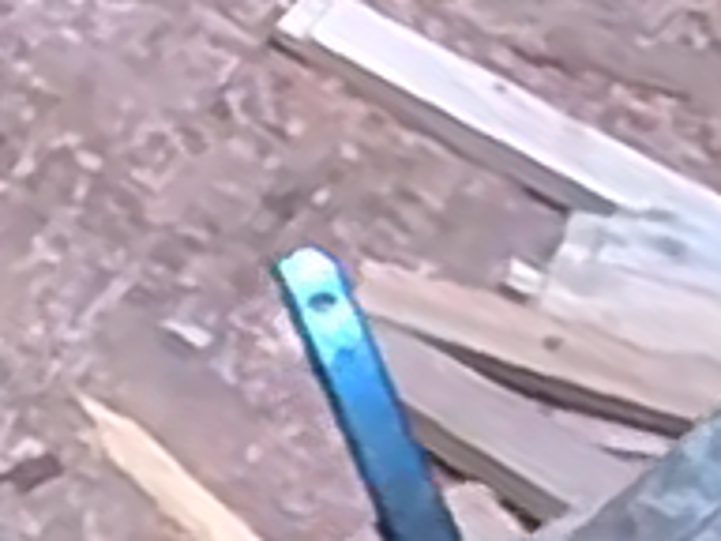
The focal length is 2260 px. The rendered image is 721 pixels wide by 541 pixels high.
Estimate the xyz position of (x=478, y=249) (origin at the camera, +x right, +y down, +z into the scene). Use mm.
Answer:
(73, -13, 1392)

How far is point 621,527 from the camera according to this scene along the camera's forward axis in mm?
560

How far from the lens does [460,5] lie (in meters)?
1.524

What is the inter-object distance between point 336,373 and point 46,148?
838 mm

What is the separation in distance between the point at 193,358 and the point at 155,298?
0.043 m

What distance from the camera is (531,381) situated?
1.312 metres

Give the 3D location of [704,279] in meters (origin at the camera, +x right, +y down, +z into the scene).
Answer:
(0.203, 0.006, 1.342)

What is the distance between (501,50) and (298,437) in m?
0.331

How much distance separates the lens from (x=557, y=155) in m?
1.405

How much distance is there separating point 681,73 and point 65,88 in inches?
15.97

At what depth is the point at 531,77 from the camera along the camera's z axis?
4.853 feet

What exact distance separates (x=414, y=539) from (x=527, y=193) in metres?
0.842

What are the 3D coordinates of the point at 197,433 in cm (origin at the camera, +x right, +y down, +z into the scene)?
(-9.4, 9.4, 130.3)

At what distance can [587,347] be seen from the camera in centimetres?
133.3

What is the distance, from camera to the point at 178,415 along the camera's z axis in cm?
131.2

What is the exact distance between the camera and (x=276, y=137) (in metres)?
1.429

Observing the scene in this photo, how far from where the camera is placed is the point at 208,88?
56.89 inches
